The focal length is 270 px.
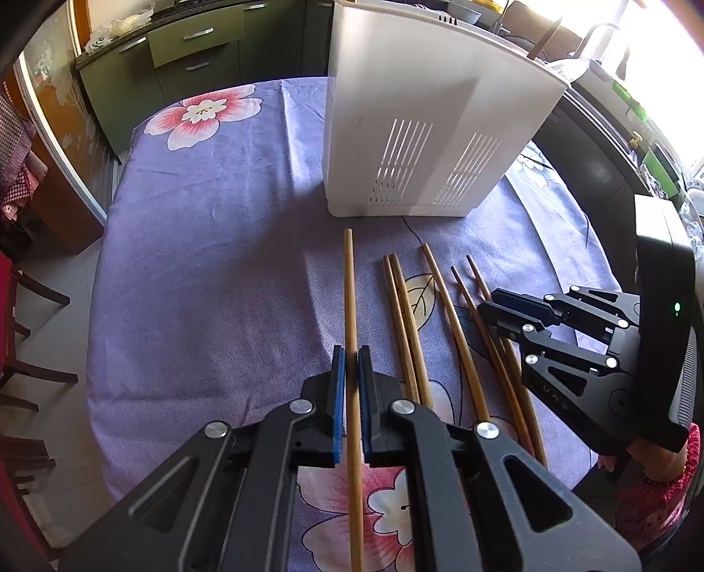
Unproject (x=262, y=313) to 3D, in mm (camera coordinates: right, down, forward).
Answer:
(-57, 17, 172)

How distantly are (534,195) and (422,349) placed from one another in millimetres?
263

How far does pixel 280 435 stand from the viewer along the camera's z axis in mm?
64

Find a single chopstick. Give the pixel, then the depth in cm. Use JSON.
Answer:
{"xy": [457, 331], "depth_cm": 18.0}

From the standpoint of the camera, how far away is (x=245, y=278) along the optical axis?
0.179 m

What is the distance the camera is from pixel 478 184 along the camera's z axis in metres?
0.183

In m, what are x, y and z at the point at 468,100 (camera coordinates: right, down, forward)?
(0.064, -0.101, 0.110)

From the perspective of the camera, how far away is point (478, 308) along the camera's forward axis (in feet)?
0.617

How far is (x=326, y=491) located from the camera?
0.132 meters

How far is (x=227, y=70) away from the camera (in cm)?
104.0

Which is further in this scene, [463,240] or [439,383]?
[463,240]

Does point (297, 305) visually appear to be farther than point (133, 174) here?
No

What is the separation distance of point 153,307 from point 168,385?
5.9 cm

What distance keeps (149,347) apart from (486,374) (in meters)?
0.244

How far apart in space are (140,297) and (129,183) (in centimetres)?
14.6

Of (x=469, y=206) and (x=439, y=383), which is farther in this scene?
(x=469, y=206)

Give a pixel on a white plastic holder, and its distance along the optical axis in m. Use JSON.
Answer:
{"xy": [423, 132], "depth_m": 0.134}

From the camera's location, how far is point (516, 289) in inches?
8.19

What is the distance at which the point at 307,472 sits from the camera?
0.136m
